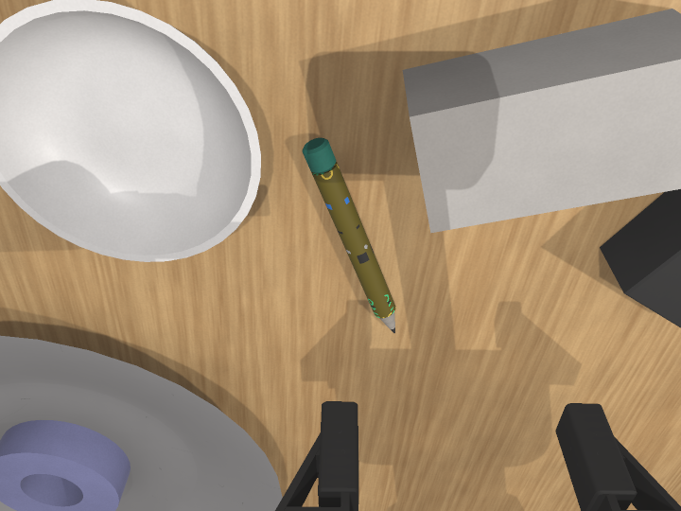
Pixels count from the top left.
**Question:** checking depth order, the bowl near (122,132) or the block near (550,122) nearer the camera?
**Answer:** The block.

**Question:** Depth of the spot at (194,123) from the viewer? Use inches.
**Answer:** 7.4 in.

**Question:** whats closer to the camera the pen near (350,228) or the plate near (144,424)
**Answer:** The pen.

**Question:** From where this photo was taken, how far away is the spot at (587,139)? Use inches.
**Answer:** 6.1 in.

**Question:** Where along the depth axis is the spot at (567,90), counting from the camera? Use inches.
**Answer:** 5.8 in.

